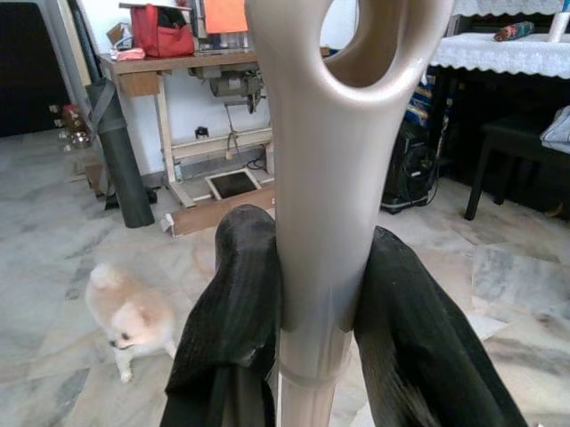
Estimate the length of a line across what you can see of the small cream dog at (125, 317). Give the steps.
Physical size ~ 16.9 cm
Edge pixels: (102, 328), (164, 299)
Size in the image = sqrt((164 - 102)**2 + (328 - 299)**2) = 68 px
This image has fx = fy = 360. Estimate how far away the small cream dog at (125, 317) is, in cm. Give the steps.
Depth = focal length * physical size / size in the image = 360 * 16.9 / 68 = 89.5 cm
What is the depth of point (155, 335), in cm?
87.5
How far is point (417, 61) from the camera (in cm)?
6.2
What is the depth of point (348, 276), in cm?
7.5
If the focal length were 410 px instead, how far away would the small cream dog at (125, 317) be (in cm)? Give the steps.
Depth = focal length * physical size / size in the image = 410 * 16.9 / 68 = 101.9 cm
